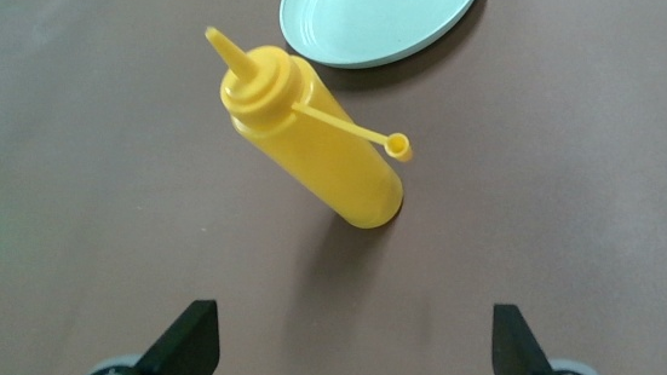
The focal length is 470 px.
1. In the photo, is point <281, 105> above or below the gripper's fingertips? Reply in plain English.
In the photo, point <281, 105> is above the gripper's fingertips.
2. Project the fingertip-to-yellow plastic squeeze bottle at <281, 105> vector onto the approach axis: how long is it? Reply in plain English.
About 55 mm along the axis.
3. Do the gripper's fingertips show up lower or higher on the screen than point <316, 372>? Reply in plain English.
In the frame, the gripper's fingertips appear higher than point <316, 372>.
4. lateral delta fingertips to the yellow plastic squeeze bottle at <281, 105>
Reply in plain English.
Something like 38 mm to the left.
